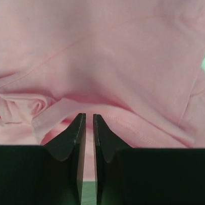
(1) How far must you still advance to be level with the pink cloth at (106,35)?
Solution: About 7.9 centimeters, forward only.
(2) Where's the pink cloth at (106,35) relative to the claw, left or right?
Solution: From what I can see, right.
